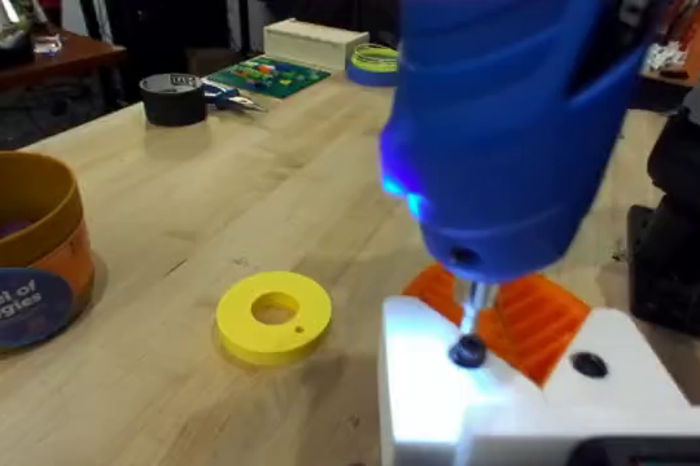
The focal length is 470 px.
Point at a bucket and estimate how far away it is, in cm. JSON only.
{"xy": [21, 253], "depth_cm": 29.5}
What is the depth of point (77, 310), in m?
0.36
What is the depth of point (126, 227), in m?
0.47
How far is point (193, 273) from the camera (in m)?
0.42
